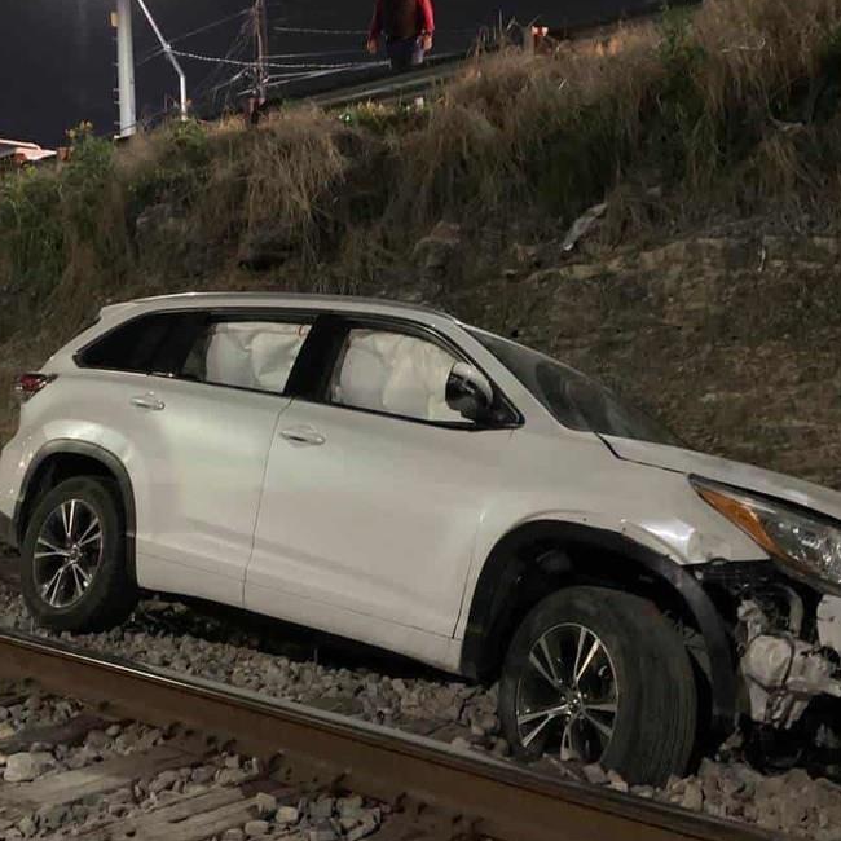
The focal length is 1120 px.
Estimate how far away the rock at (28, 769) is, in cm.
396.9
